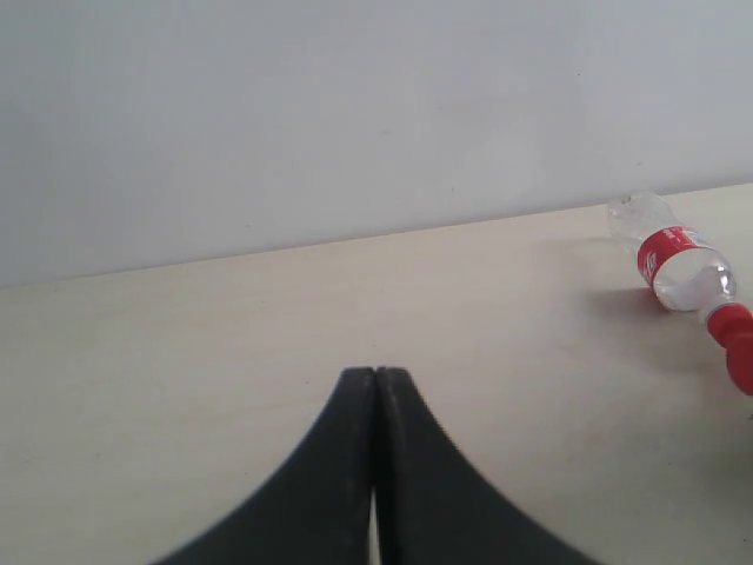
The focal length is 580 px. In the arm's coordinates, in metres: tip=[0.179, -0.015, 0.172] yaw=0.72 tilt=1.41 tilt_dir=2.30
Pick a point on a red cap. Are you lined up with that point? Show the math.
Red cap: at (731, 323)
Where the gripper would land if lowered vertically: below the image
Error right in the image ≈ 0.228 m
Error up in the image ≈ 0.236 m
Image right, in the arm's axes = (cos(yaw), sin(yaw)) = (cos(0.72), sin(0.72)) = (0.752, 0.659)
Image up, in the arm's axes = (-sin(yaw), cos(yaw)) = (-0.659, 0.752)
Move = error right · image right + error up · image up = 0.228 · (0.752, 0.659) + 0.236 · (-0.659, 0.752) = (0.016, 0.328) m
Target = tip + move = (0.179, -0.015) + (0.016, 0.328) = (0.195, 0.313) m
Length of the move = √(0.016² + 0.328²) = 0.328 m
Lined up (within 0.02 m)? 0.328 ≥ 0.02, so no
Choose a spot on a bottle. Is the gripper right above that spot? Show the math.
Bottle: at (688, 276)
Where the gripper would land if lowered vertically: below the image
Error right in the image ≈ 0.241 m
Error up in the image ≈ 0.321 m
Image right, in the arm's axes = (cos(yaw), sin(yaw)) = (cos(0.72), sin(0.72)) = (0.752, 0.659)
Image up, in the arm's axes = (-sin(yaw), cos(yaw)) = (-0.659, 0.752)
Move = error right · image right + error up · image up = 0.241 · (0.752, 0.659) + 0.321 · (-0.659, 0.752) = (-0.030, 0.400) m
Target = tip + move = (0.179, -0.015) + (-0.030, 0.400) = (0.149, 0.385) m
Length of the move = √((-0.030)² + 0.400²) = 0.401 m
Lined up (within 0.02 m)? 0.401 ≥ 0.02, so no
